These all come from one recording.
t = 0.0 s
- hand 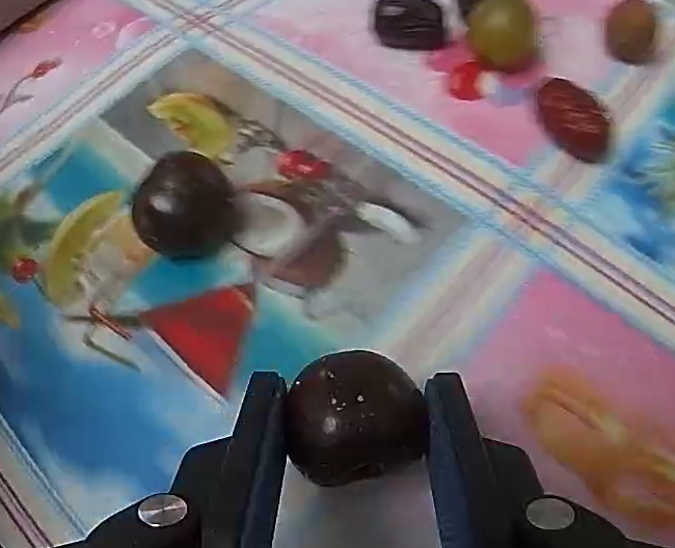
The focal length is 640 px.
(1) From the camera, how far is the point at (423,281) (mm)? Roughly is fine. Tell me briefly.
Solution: Depth: 164 mm.
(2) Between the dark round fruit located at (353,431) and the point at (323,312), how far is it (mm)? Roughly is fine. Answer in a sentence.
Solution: I get 53 mm.
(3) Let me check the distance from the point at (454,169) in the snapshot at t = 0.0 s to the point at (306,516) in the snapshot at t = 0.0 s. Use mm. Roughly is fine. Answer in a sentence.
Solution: They're about 105 mm apart.
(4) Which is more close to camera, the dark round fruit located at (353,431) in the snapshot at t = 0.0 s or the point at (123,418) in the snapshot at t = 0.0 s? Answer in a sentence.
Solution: The dark round fruit located at (353,431) in the snapshot at t = 0.0 s is closer to the camera.
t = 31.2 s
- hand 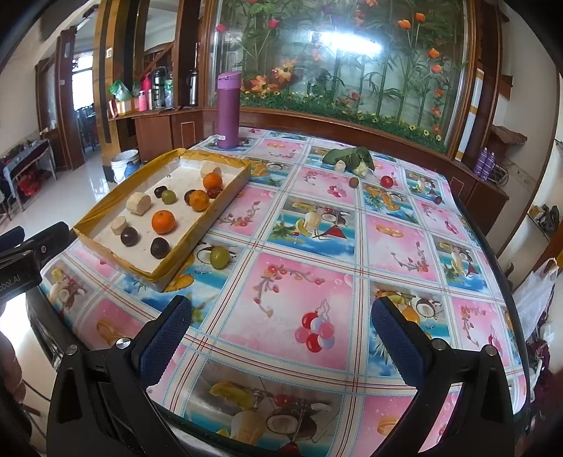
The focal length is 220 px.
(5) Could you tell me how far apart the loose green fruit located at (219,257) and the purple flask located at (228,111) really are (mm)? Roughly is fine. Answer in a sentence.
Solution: I get 440 mm.
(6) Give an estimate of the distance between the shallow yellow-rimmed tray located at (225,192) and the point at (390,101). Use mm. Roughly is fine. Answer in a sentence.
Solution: It's about 1370 mm.
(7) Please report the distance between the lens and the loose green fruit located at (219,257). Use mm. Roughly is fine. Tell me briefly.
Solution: 240 mm or so.
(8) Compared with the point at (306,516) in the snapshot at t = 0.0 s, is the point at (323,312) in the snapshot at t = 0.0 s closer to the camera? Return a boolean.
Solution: false
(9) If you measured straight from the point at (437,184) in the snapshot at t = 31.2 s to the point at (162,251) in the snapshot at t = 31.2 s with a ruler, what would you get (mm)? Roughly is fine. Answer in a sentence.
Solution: That's roughly 710 mm.
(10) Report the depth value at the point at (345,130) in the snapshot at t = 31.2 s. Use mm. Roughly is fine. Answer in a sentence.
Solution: I'd say 1201 mm.
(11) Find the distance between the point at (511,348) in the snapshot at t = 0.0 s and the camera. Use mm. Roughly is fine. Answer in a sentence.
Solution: The point at (511,348) in the snapshot at t = 0.0 s sits about 153 mm away.
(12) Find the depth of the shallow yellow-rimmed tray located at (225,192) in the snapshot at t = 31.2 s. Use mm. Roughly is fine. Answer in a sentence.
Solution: The camera is 314 mm from the shallow yellow-rimmed tray located at (225,192) in the snapshot at t = 31.2 s.
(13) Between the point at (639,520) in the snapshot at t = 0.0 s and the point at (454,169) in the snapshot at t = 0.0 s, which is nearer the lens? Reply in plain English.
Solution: The point at (639,520) in the snapshot at t = 0.0 s, I think.
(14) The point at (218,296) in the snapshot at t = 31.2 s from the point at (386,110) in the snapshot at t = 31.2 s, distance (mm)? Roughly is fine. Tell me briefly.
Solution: Roughly 1473 mm.
